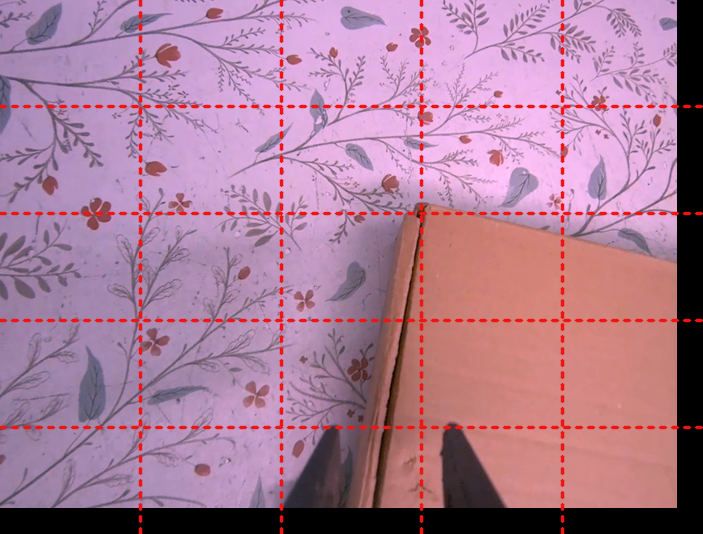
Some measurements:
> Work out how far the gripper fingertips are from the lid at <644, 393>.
The gap is 143 millimetres.
